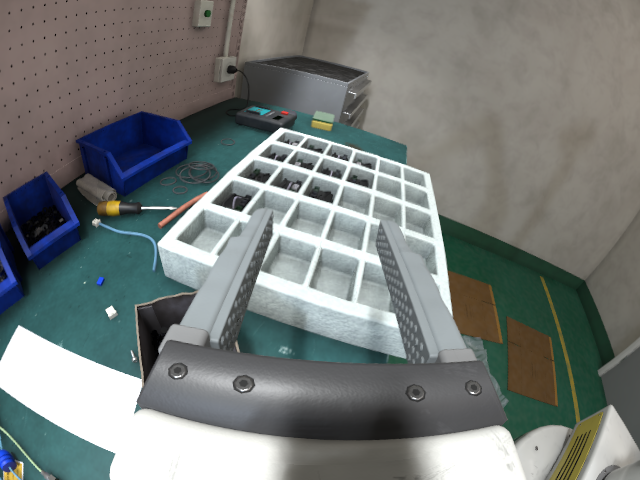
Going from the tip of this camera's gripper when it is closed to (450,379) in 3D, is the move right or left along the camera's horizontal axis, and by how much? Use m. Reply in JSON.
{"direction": "right", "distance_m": 0.027}

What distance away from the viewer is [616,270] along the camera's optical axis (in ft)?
5.010

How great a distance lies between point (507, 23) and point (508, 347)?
197.5 cm

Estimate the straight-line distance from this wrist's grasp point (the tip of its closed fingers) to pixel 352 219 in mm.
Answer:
264

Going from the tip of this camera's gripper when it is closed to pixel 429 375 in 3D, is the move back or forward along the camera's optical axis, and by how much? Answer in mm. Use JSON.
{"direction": "back", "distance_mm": 110}

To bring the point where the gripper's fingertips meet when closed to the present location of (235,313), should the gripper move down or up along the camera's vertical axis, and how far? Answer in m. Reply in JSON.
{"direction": "down", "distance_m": 0.033}

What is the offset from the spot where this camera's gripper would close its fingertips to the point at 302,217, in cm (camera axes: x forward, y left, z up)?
(27.9, 3.1, 2.8)

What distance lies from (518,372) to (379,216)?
1524 mm

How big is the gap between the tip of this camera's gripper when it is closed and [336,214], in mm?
262

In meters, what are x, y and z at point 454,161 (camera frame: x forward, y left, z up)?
(1.783, -0.930, 0.543)

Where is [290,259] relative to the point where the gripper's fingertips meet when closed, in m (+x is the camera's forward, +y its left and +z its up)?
(0.214, 0.043, -0.034)

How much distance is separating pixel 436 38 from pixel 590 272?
2478 mm

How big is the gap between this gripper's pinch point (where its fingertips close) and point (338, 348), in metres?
0.209

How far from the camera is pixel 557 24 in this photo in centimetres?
96.3

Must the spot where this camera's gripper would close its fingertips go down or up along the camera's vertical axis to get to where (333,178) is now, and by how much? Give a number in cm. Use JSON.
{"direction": "up", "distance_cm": 10.1}

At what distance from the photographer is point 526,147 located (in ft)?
5.041

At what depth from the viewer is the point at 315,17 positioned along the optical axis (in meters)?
1.441

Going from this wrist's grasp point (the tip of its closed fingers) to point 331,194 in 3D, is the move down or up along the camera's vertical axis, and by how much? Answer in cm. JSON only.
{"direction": "up", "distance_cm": 7.2}

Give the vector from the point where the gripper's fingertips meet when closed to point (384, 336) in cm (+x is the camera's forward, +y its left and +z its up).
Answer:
(13.8, -7.0, -11.6)

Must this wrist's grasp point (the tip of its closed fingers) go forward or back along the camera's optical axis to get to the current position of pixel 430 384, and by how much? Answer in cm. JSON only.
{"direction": "back", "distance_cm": 11.2}
